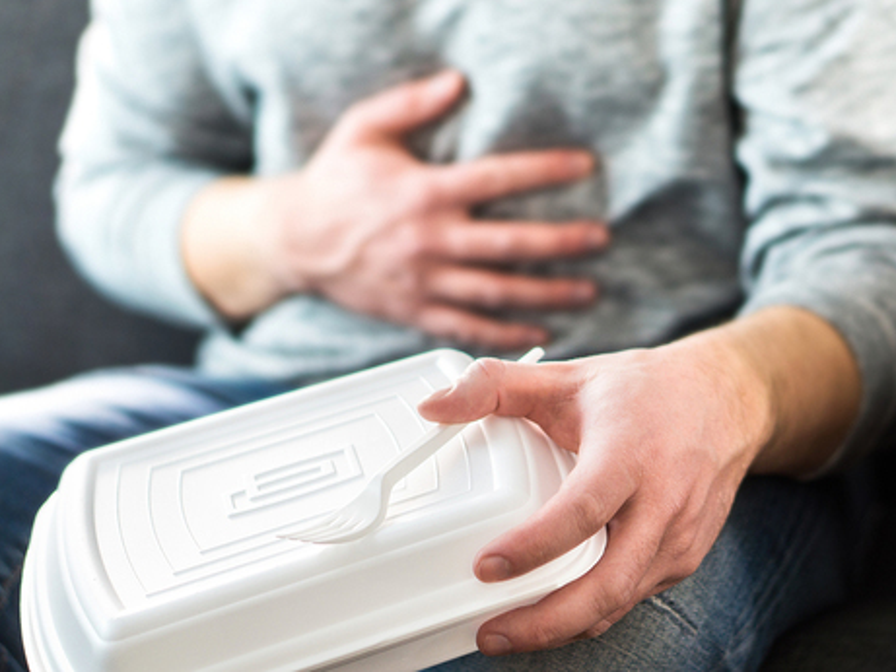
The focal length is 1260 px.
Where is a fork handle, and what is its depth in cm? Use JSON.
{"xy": [432, 441], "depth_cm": 54.3}
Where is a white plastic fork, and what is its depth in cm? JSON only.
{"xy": [381, 488], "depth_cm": 52.3}
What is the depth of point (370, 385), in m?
0.610
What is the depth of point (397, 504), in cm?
53.5
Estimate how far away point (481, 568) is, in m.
0.502
